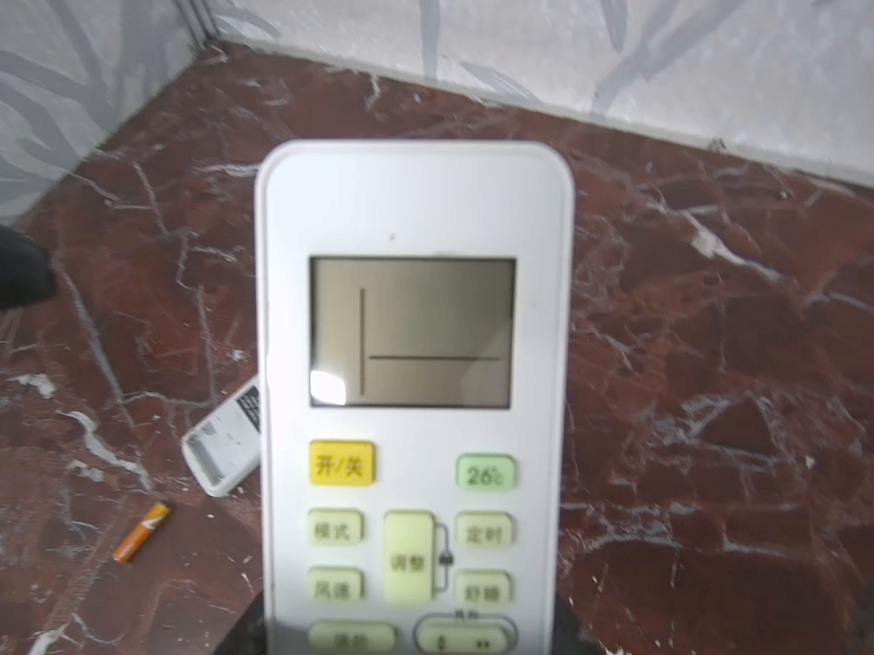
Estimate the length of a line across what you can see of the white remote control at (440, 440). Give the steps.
Real size: about 5.3 cm
Endpoints: (263, 440), (561, 440)
Size in pixels = 561 - 263 = 298 px
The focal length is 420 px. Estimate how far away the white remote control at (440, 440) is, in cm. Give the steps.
Distance = focal length * real size / size in pixels = 420 * 5.3 / 298 = 7.5 cm
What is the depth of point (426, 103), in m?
0.47
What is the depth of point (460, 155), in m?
0.07
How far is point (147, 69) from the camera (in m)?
0.62
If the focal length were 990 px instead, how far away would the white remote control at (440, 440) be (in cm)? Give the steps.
Distance = focal length * real size / size in pixels = 990 * 5.3 / 298 = 17.6 cm
